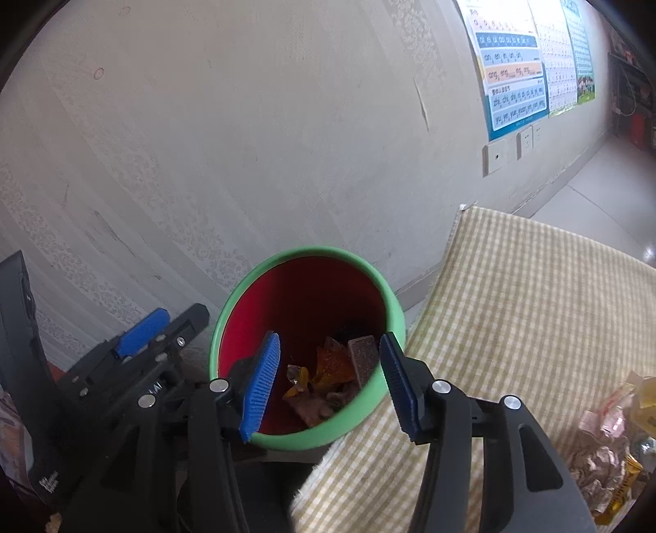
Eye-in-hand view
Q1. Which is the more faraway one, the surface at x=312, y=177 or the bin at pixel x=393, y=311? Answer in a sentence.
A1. The surface at x=312, y=177 is more distant.

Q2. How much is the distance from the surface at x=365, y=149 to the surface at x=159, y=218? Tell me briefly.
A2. About 373 mm, straight-line.

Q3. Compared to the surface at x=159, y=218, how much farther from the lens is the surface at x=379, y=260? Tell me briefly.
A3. About 247 mm further away.

